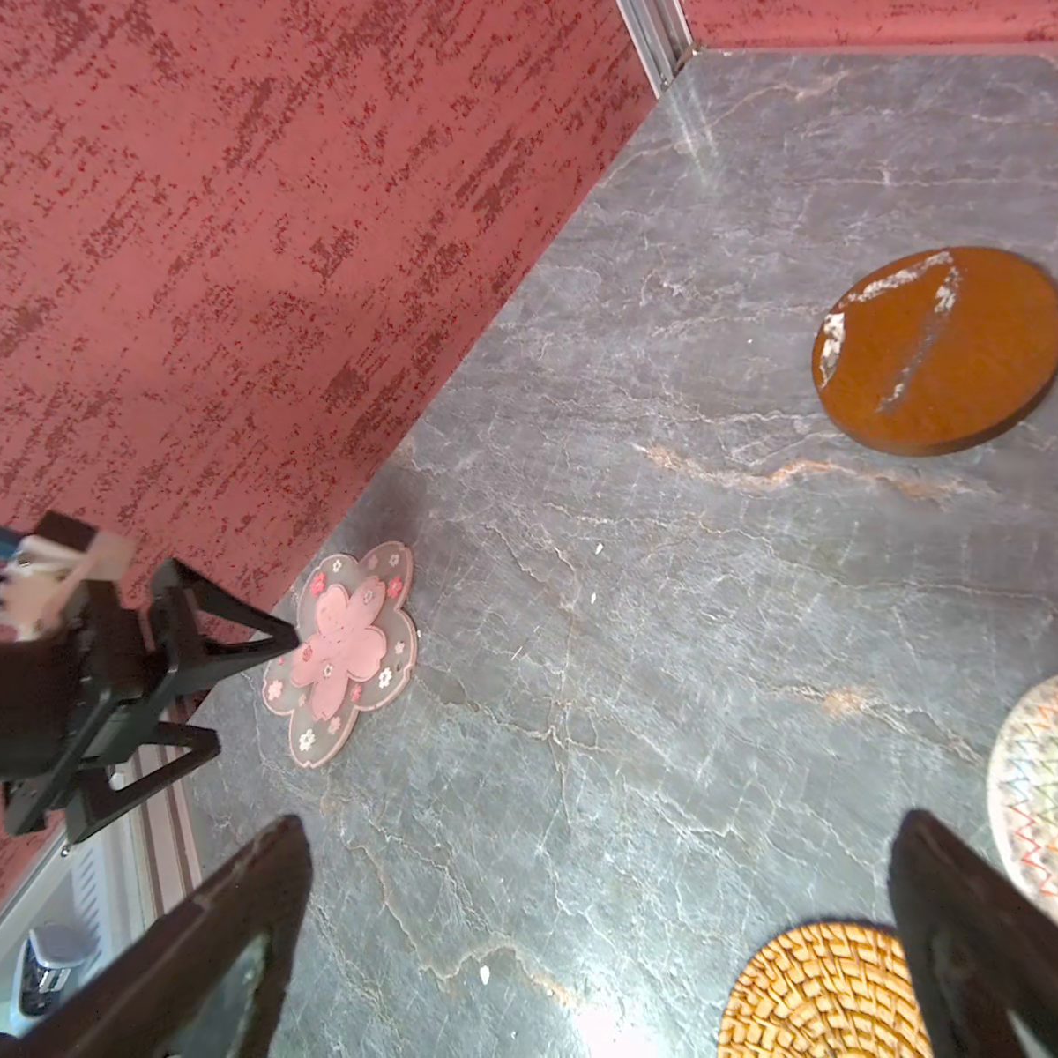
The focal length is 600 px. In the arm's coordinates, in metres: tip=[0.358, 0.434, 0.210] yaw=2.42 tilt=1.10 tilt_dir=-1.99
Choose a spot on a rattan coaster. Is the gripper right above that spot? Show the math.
Rattan coaster: pixel (822, 997)
Spot straight below the gripper: (833, 881)
Offset right in the image ~ -0.011 m
Offset up in the image ~ -0.035 m
Image right, in the arm's axes = (cos(yaw), sin(yaw)) = (cos(2.42), sin(2.42)) = (-0.751, 0.661)
Image up, in the arm's axes = (-sin(yaw), cos(yaw)) = (-0.661, -0.751)
Move = offset right * image right + offset up * image up = -0.011 * (-0.751, 0.661) + (-0.035) * (-0.661, -0.751) = (0.031, 0.019) m
Goal = tip + move = (0.358, 0.434) + (0.031, 0.019) = (0.389, 0.453) m
Distance to move = sqrt(0.031**2 + 0.019**2) = 0.036 m
Lined up (within 0.02 m)? 0.036 >= 0.02, so no
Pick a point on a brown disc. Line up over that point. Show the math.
Brown disc: pixel (939, 346)
Spot straight below the gripper: (833, 881)
Offset right in the image ~ 0.098 m
Offset up in the image ~ 0.209 m
Image right, in the arm's axes = (cos(yaw), sin(yaw)) = (cos(2.42), sin(2.42)) = (-0.751, 0.661)
Image up, in the arm's axes = (-sin(yaw), cos(yaw)) = (-0.661, -0.751)
Move = offset right * image right + offset up * image up = 0.098 * (-0.751, 0.661) + 0.209 * (-0.661, -0.751) = (-0.212, -0.092) m
Goal = tip + move = (0.358, 0.434) + (-0.212, -0.092) = (0.146, 0.342) m
Distance to move = sqrt((-0.212)**2 + (-0.092)**2) = 0.231 m
Already lined up (within 0.02 m)? 0.231 >= 0.02, so no
